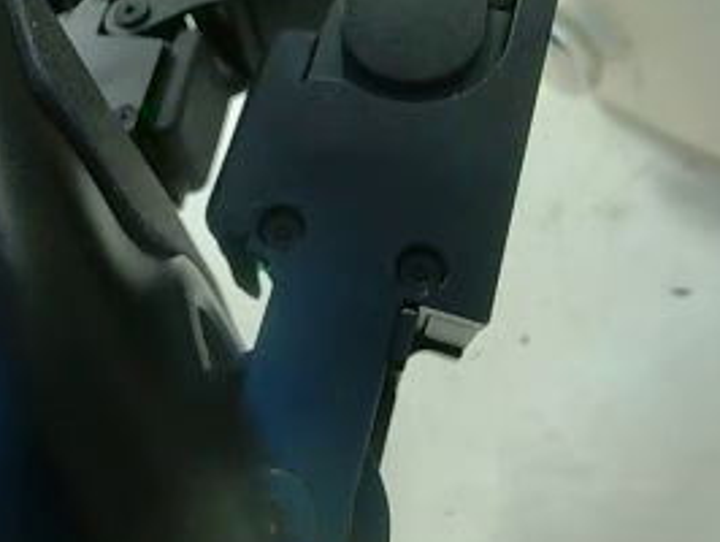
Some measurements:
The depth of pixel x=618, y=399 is 17.9 cm.
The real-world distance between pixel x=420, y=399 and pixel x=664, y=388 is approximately 5.7 cm.
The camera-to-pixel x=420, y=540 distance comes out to 18.5 cm.
